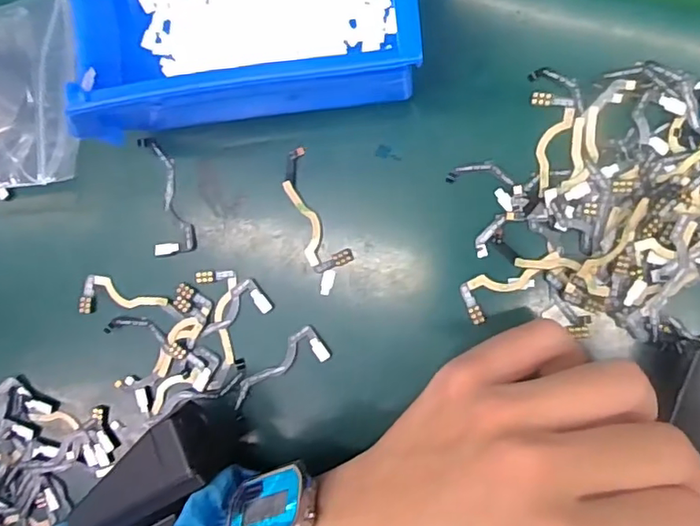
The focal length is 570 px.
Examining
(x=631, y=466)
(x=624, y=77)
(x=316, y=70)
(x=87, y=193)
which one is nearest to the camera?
(x=631, y=466)

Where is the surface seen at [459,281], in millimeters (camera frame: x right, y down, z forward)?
(46, 8, 240)

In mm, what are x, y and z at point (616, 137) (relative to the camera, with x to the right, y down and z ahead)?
(107, -50, 226)

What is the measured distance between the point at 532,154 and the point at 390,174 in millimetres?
59

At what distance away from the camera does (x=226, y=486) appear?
0.745ft

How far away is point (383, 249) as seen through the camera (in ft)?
0.815

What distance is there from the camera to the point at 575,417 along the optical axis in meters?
0.169

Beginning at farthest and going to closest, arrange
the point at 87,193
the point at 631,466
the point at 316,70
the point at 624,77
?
1. the point at 87,193
2. the point at 316,70
3. the point at 624,77
4. the point at 631,466

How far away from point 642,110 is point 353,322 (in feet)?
0.474

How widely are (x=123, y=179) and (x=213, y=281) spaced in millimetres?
62

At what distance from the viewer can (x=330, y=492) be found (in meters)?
0.207

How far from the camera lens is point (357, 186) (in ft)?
0.817

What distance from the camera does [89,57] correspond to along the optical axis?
0.236 meters

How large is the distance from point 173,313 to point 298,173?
3.33 inches

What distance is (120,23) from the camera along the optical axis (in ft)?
0.817

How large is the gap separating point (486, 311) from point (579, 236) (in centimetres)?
4.8

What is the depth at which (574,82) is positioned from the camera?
0.229m

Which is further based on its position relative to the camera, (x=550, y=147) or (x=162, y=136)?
(x=162, y=136)

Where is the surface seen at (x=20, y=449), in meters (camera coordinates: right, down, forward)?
(-0.156, 0.089, 0.277)

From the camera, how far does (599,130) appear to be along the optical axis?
0.227m

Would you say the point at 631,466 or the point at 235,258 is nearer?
the point at 631,466

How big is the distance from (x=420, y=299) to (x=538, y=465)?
10.1cm

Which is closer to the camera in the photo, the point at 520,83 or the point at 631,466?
the point at 631,466
